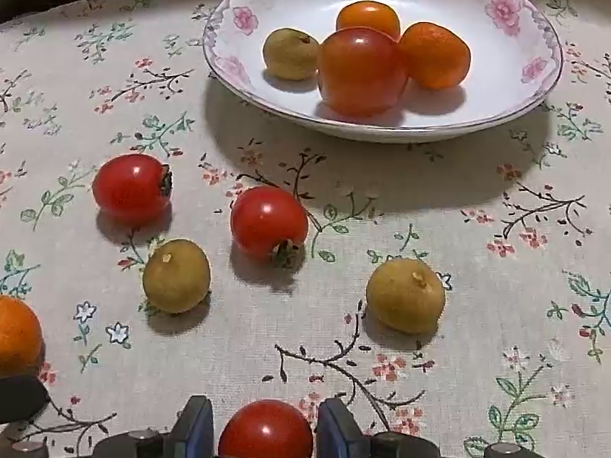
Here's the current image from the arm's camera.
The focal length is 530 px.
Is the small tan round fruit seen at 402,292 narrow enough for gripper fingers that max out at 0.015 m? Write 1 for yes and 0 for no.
0
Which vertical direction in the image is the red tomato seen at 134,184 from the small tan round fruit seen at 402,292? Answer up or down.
up
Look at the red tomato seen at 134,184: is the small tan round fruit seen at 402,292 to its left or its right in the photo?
right
